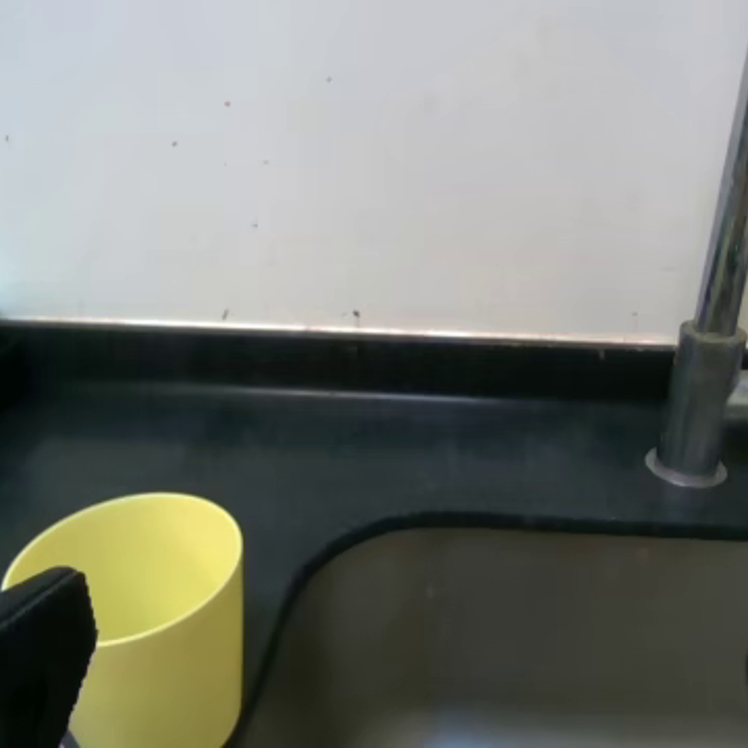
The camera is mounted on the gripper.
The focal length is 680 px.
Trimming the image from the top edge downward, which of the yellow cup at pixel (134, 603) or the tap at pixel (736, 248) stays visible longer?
The yellow cup

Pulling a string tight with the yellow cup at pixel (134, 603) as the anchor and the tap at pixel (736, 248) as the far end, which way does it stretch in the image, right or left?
Right

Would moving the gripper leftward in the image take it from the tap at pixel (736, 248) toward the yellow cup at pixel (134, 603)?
Yes

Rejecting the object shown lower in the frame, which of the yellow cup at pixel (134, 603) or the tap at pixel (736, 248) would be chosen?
The tap

